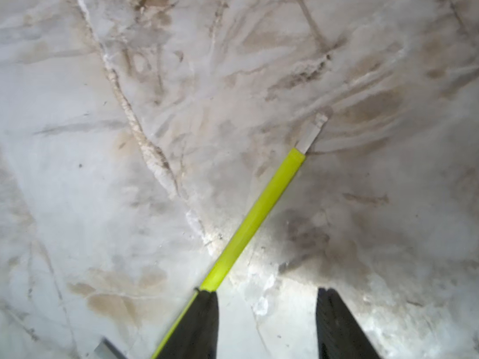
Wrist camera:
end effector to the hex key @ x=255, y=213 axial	4.4 cm
